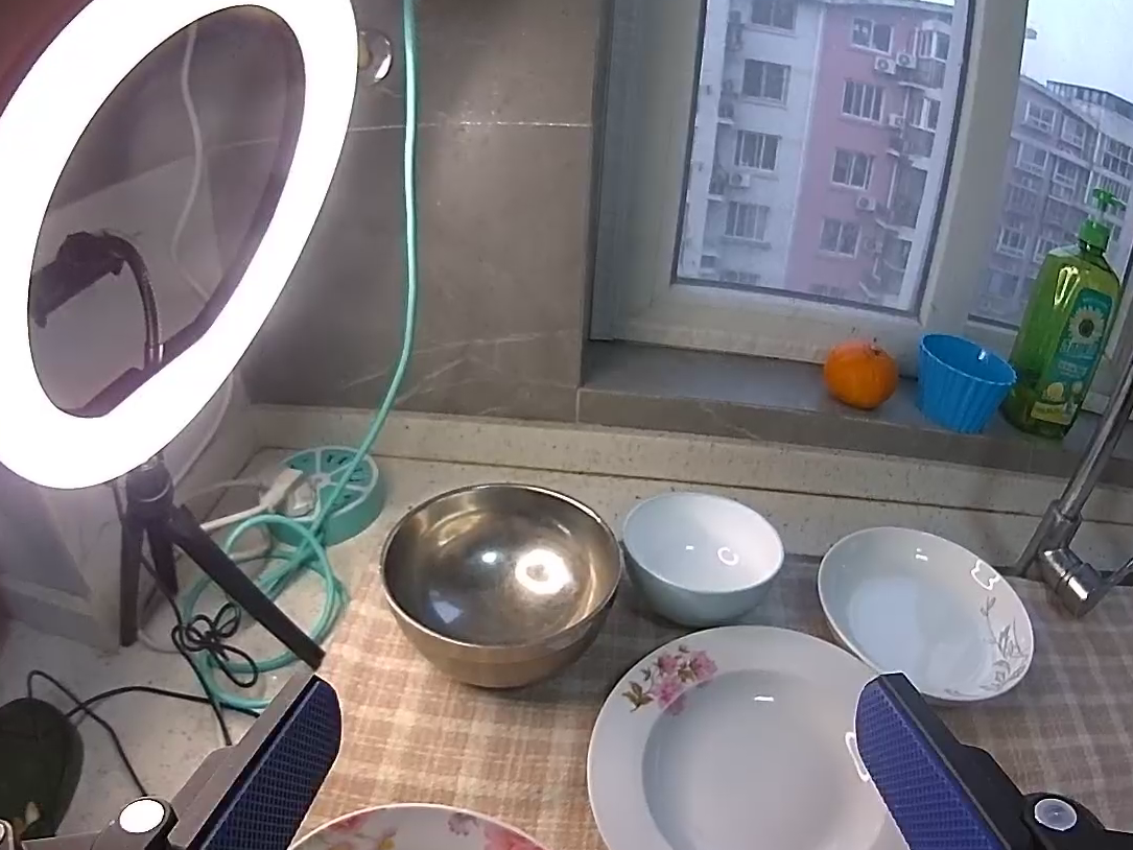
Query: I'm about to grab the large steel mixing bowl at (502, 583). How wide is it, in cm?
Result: 14.2 centimeters
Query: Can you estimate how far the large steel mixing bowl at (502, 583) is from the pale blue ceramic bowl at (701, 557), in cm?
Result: 14.4 centimeters
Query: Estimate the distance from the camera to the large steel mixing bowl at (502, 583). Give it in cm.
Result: 41.1 centimeters
